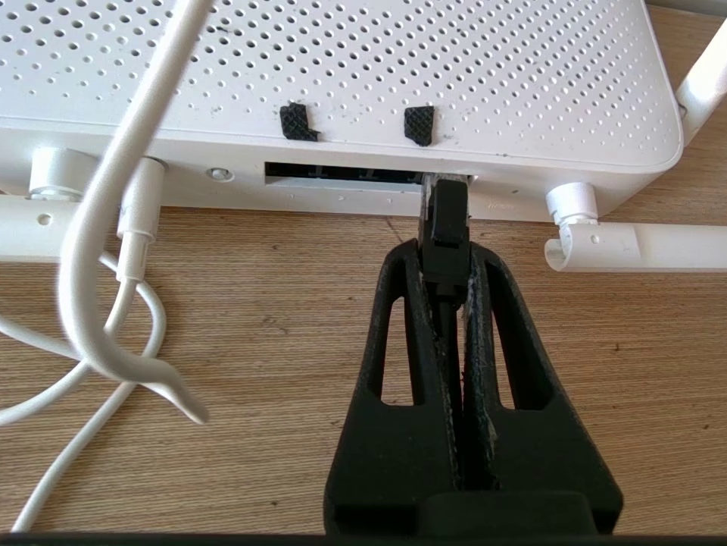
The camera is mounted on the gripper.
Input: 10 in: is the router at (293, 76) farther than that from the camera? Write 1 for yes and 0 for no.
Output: 0
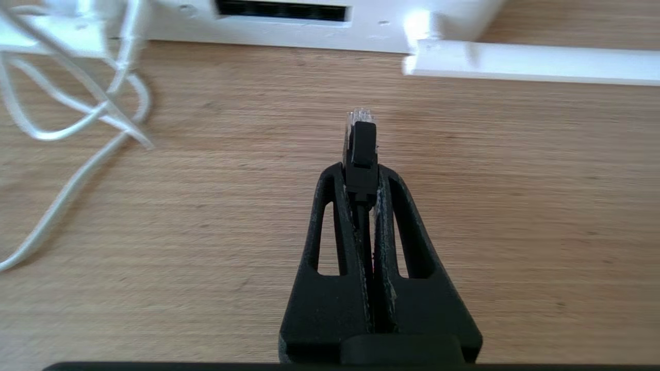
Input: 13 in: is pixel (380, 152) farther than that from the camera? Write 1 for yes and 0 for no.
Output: 0
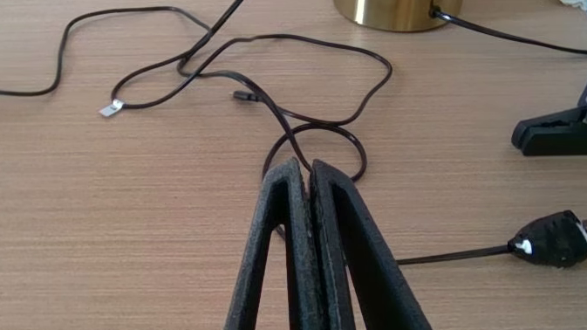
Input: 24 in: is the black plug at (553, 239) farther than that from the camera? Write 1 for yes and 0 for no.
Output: 0
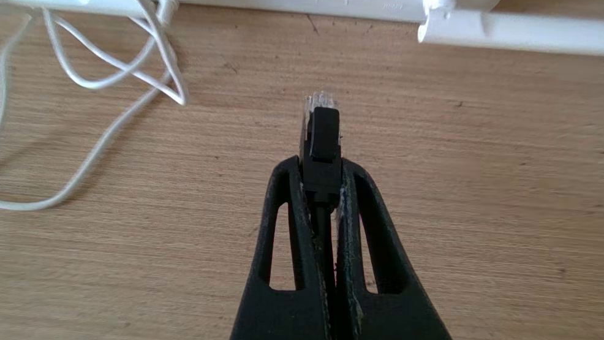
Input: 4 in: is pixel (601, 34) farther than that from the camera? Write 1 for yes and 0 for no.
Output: 1
